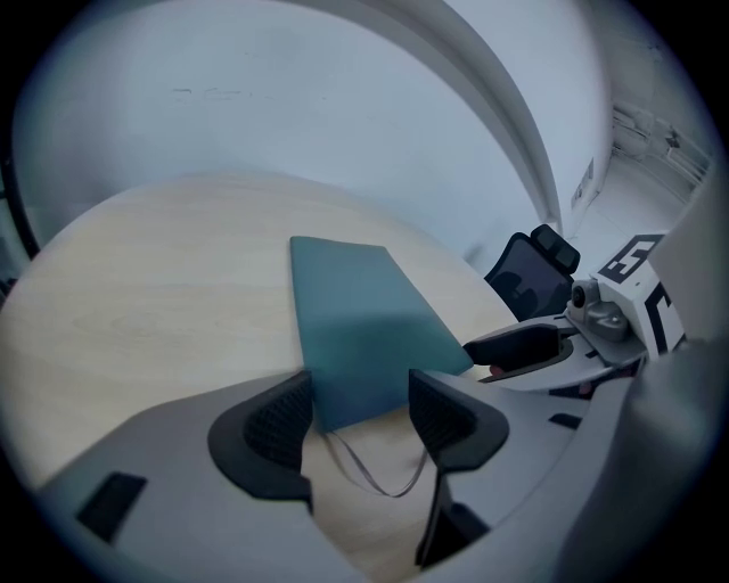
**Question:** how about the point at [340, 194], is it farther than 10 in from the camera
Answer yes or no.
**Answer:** Yes

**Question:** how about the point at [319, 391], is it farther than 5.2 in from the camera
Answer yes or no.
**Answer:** No

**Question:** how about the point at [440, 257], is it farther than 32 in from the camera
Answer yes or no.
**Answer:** No

